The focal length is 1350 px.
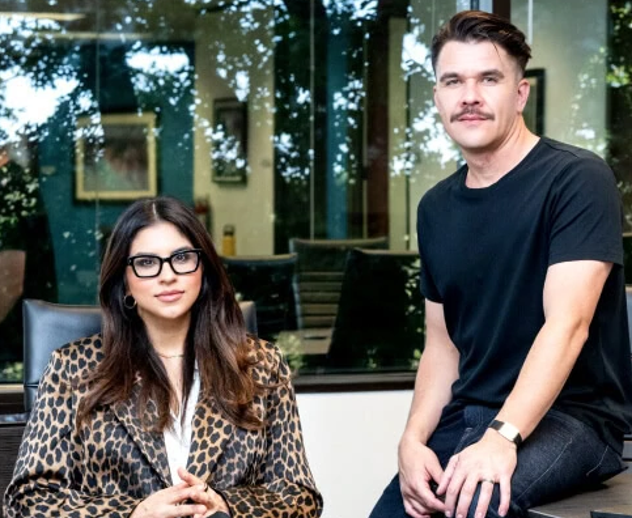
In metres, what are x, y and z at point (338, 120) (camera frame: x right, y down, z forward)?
(0.08, -0.48, 4.72)

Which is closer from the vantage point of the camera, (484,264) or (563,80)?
(484,264)

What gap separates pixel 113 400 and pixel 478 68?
0.99 m

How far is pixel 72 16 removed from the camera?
4.49 m

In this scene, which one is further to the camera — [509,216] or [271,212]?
[271,212]

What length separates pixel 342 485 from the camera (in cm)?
409

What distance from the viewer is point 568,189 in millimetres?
2590

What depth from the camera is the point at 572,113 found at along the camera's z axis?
511 centimetres

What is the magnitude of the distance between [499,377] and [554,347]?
0.70 ft

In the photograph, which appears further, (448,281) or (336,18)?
(336,18)

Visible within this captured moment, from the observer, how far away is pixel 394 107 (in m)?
4.72

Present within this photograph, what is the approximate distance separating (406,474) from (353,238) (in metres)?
2.06

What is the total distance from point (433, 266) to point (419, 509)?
0.52 m

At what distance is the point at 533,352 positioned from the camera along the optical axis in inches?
98.4

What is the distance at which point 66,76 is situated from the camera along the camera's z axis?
4.41 m

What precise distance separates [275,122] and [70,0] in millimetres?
801

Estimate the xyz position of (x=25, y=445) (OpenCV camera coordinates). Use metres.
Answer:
(-0.57, 0.37, 2.66)

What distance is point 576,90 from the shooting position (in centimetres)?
511

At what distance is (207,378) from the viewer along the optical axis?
2.79 meters

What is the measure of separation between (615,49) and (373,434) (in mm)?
1990

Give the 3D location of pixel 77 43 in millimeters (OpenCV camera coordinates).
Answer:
(-784, -709, 4474)
